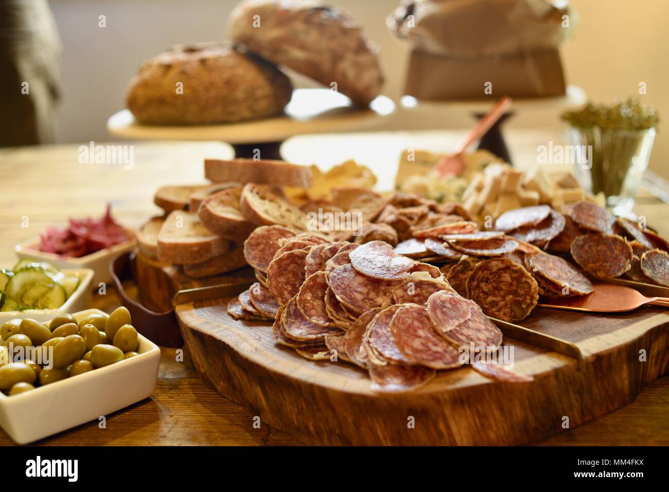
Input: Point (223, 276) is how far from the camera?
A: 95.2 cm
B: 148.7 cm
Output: A
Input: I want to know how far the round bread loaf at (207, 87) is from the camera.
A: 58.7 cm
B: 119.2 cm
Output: B
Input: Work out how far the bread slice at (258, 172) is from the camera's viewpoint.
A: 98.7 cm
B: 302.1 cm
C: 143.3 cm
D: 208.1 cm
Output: A
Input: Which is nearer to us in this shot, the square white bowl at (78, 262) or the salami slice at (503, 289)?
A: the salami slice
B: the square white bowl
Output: A
